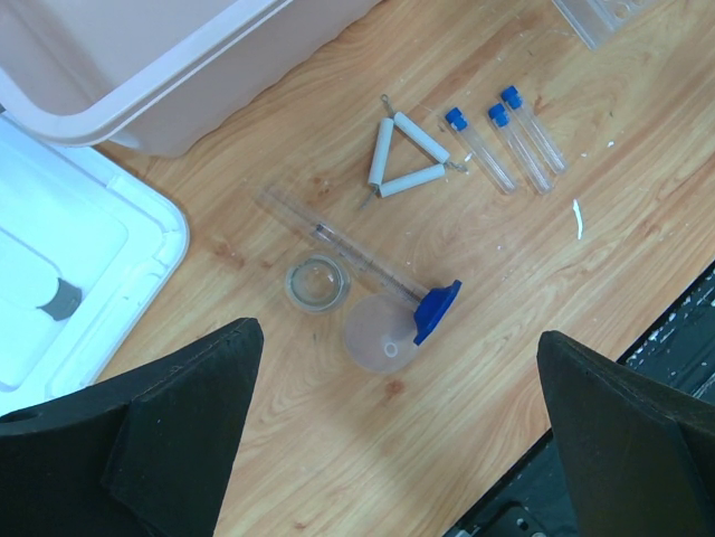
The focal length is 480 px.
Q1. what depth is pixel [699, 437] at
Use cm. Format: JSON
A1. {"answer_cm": 6.5}

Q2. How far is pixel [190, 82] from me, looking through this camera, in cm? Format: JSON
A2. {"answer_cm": 28.4}

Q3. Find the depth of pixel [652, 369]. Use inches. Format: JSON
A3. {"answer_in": 15.3}

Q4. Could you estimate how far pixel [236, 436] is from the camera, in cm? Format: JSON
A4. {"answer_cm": 13.4}

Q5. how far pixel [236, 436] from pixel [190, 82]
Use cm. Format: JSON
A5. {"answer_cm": 22.2}

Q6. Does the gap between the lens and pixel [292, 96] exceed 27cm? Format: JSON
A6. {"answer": true}

